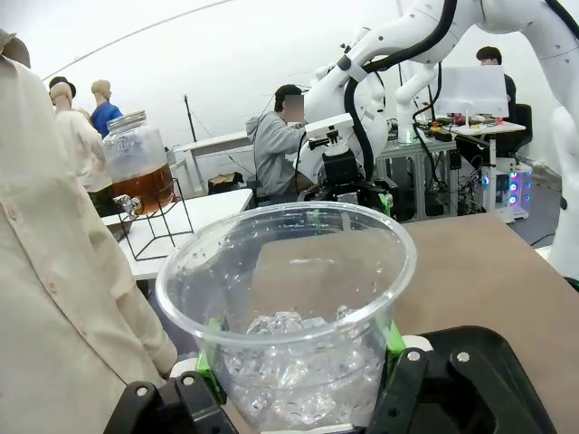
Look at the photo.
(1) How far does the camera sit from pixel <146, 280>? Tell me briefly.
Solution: Maybe 794 millimetres.
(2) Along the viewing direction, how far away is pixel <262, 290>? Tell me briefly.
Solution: About 169 millimetres from the camera.
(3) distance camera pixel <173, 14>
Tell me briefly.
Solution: 3048 millimetres.
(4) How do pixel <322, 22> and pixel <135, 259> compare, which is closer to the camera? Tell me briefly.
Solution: That would be pixel <135, 259>.
